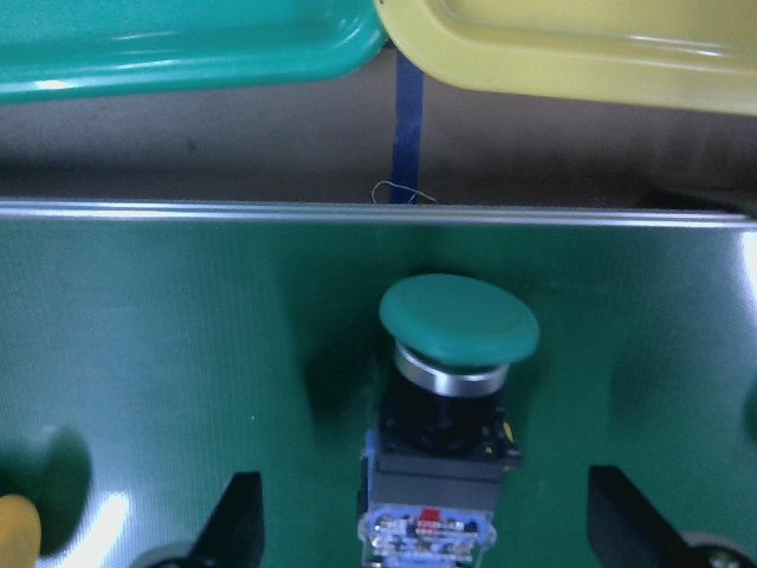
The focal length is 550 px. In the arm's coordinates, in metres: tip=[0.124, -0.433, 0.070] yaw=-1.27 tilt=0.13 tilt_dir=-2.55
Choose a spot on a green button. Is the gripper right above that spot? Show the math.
Green button: pixel (458, 320)
Going straight down, the gripper lands at: (421, 482)
Error right in the image: about 0.009 m
Error up in the image: about 0.052 m
Image right, in the arm's axes = (cos(yaw), sin(yaw)) = (cos(-1.27), sin(-1.27)) = (0.296, -0.955)
Image up, in the arm's axes = (-sin(yaw), cos(yaw)) = (0.955, 0.296)
Move = error right * image right + error up * image up = 0.009 * (0.296, -0.955) + 0.052 * (0.955, 0.296) = (0.052, 0.007) m
Target = tip + move = (0.124, -0.433) + (0.052, 0.007) = (0.176, -0.426) m
Length of the move = sqrt(0.052^2 + 0.007^2) = 0.052 m
Lined up (within 0.02 m)? 0.052 >= 0.02, so no
